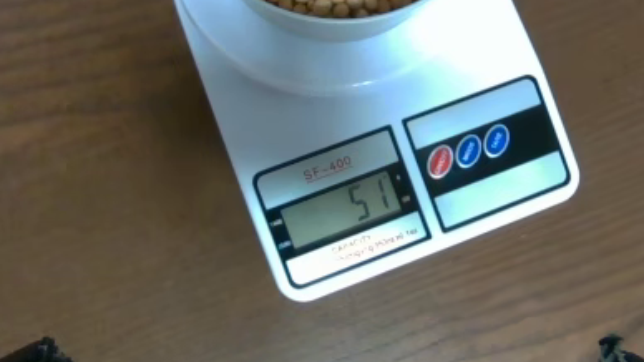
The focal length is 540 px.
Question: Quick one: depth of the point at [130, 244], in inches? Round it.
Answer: ~10 in.

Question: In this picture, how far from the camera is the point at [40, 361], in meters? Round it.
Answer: ~0.09 m.

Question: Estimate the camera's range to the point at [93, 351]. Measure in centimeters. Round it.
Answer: ~25 cm.

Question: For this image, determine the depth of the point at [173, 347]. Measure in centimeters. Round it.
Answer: ~25 cm.

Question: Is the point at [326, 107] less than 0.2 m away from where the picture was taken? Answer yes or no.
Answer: No.

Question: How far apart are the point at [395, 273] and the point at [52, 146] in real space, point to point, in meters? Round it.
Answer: ~0.18 m.

